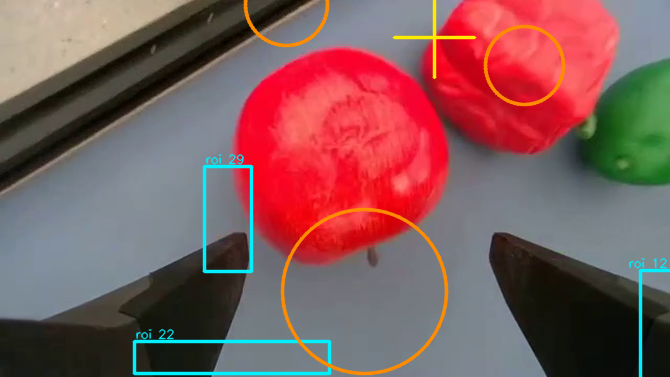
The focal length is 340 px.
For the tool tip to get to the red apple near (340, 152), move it 0.4 inches left, 1.2 inches up and 0.2 inches forward.
